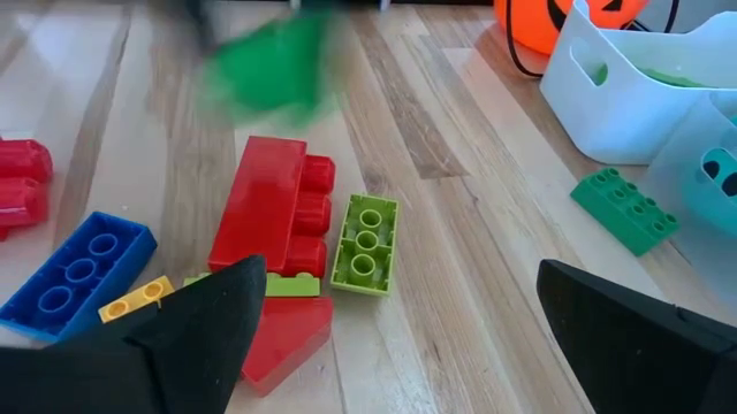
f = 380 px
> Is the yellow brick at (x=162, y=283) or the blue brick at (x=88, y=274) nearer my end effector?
yellow brick
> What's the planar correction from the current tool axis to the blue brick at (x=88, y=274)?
left: 15.4 cm, down: 4.2 cm
